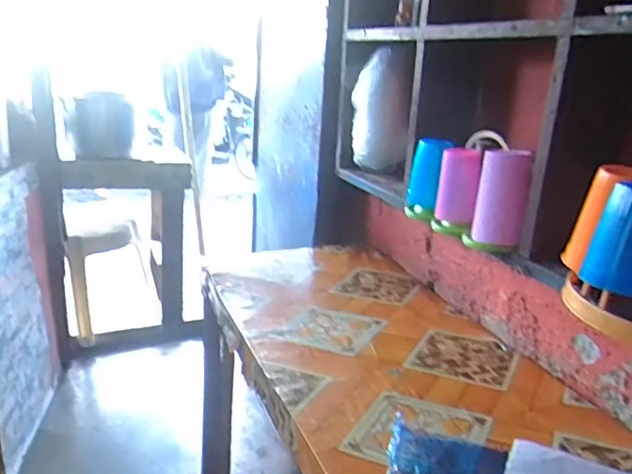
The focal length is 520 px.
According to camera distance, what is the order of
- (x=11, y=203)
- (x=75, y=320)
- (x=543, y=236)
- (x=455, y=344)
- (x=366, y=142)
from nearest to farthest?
(x=543, y=236)
(x=455, y=344)
(x=366, y=142)
(x=11, y=203)
(x=75, y=320)

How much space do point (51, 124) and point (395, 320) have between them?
1420 mm

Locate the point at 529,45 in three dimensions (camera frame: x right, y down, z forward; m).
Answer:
(0.325, -0.292, 0.817)

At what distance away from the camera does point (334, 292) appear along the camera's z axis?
42.12 inches

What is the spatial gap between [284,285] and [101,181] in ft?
4.070

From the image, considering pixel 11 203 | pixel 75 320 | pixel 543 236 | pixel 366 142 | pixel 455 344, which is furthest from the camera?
pixel 75 320

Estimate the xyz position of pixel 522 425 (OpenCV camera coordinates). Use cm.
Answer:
(26.9, 24.7, 70.0)

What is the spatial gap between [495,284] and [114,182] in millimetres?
1540

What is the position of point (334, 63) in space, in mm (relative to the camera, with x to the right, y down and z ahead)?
(41, -398, 1206)

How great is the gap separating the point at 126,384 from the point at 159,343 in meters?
0.207

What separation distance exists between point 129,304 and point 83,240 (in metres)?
0.326

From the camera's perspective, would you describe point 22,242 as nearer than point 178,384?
Yes

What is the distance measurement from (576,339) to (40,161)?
5.307 ft

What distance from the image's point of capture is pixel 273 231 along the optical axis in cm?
177.0

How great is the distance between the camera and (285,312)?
972 mm

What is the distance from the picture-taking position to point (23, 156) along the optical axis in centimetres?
156.3

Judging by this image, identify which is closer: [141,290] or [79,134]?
[79,134]

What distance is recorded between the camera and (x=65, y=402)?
5.689 feet

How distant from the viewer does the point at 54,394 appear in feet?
5.668

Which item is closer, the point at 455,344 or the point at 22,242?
the point at 455,344

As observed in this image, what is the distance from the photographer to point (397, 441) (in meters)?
0.615

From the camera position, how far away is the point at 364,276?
115.3 centimetres

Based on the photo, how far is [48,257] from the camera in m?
1.755
